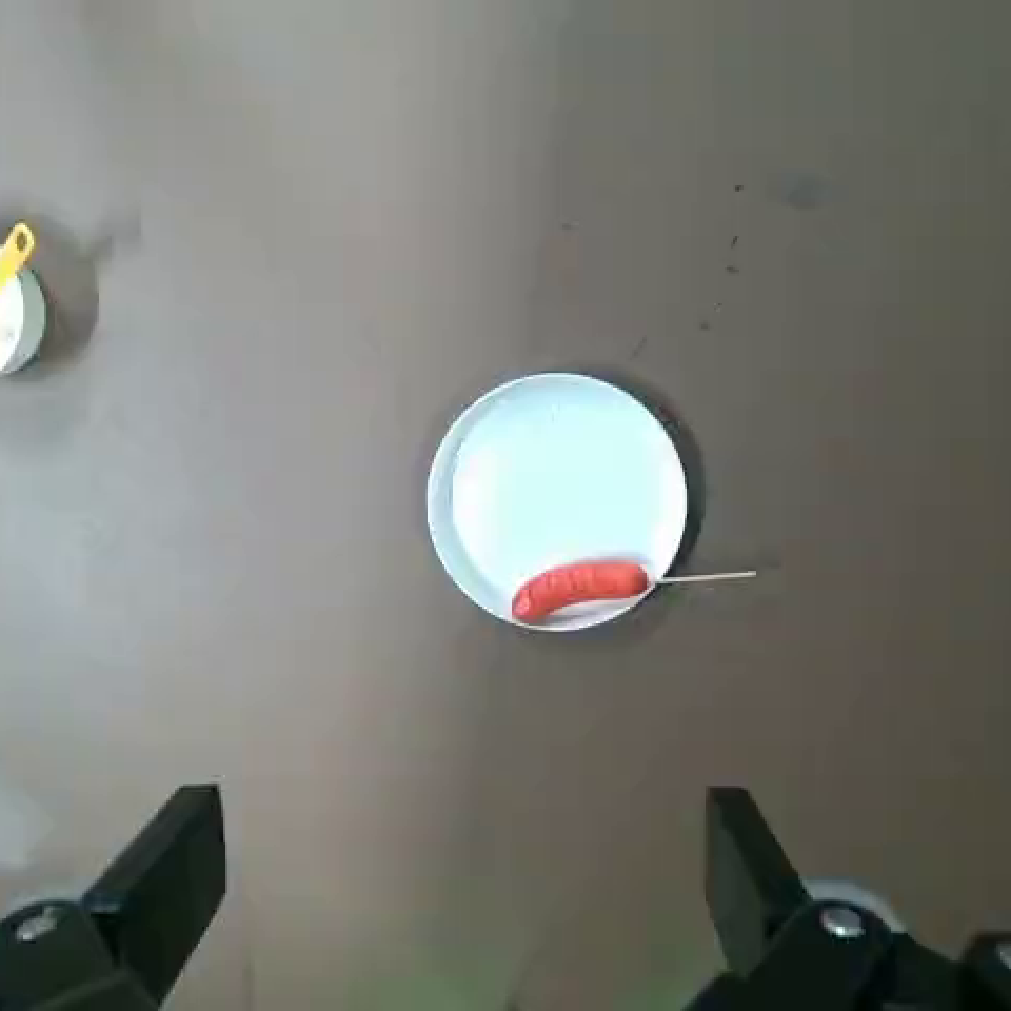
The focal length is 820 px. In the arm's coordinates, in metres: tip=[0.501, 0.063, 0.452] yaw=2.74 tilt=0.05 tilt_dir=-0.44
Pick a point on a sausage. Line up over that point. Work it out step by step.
Sausage: pixel (580, 592)
Going straight down, the gripper lands at: (537, 514)
Offset right in the picture ≈ 0.031 m
Offset up in the picture ≈ -0.052 m
Picture right, in the arm's axes = (cos(yaw), sin(yaw)) = (cos(2.74), sin(2.74)) = (-0.920, 0.391)
Picture up, in the arm's axes = (-sin(yaw), cos(yaw)) = (-0.391, -0.920)
Move = offset right × picture right + offset up × picture up = 0.031 × (-0.920, 0.391) + (-0.052) × (-0.391, -0.920) = (-0.008, 0.060) m
Goal = tip + move = (0.501, 0.063) + (-0.008, 0.060) = (0.493, 0.123) m
Distance to move = √((-0.008)² + 0.060²) = 0.061 m
Lined up already (within 0.02 m)? 0.061 ≥ 0.02, so no
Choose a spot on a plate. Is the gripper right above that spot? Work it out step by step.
Plate: pixel (552, 485)
Going straight down, the gripper lands at: (537, 514)
Offset right in the picture ≈ 0.012 m
Offset up in the picture ≈ 0.021 m
Picture right, in the arm's axes = (cos(yaw), sin(yaw)) = (cos(2.74), sin(2.74)) = (-0.920, 0.391)
Picture up, in the arm's axes = (-sin(yaw), cos(yaw)) = (-0.391, -0.920)
Move = offset right × picture right + offset up × picture up = 0.012 × (-0.920, 0.391) + 0.021 × (-0.391, -0.920) = (-0.019, -0.015) m
Goal = tip + move = (0.501, 0.063) + (-0.019, -0.015) = (0.482, 0.048) m
Distance to move = √((-0.019)² + (-0.015)²) = 0.024 m
Lined up (within 0.02 m)? 0.024 ≥ 0.02, so no
